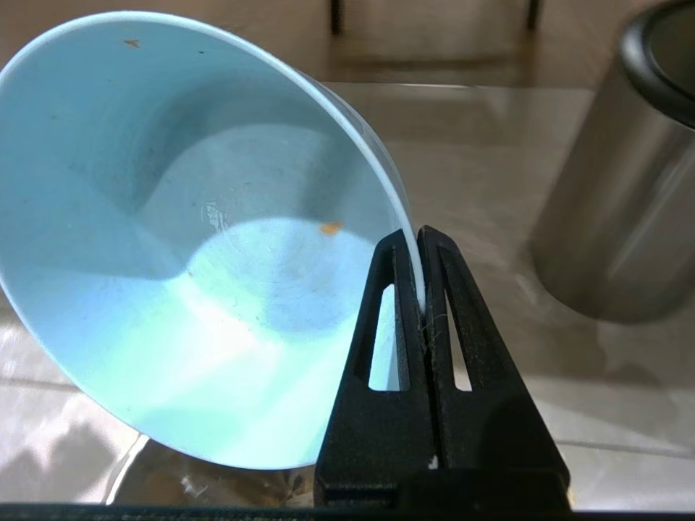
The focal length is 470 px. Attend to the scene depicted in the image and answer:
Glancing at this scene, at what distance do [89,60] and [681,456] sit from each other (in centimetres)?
64.3

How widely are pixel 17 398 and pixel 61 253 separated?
619 mm

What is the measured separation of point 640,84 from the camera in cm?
38.3

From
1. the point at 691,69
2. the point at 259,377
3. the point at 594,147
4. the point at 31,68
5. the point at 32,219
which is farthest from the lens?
the point at 594,147

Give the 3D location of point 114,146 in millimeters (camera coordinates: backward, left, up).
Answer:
(-156, 76, 37)

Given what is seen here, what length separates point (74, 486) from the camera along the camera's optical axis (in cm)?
57.0

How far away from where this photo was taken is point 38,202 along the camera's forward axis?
14.9 cm

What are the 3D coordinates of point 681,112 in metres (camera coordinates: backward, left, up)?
(-0.359, -0.273, 0.121)

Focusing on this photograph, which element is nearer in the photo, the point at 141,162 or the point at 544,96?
the point at 141,162

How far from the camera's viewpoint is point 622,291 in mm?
529

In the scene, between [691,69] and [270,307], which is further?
[691,69]

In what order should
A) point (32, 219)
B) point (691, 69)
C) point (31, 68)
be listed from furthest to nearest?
point (691, 69), point (32, 219), point (31, 68)

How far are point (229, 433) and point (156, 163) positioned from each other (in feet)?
0.323

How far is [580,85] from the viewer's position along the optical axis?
2.752 feet

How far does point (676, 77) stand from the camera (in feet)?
1.247

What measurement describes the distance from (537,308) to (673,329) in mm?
173

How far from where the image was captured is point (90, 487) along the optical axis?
569 mm

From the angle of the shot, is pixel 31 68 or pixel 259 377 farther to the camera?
pixel 259 377

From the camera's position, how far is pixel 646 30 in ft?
1.365

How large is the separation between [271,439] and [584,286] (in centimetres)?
51.4

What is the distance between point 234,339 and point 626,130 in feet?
1.297

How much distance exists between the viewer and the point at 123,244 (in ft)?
0.579

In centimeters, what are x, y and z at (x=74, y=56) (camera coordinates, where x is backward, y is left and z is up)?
(-12.0, 6.8, 5.1)
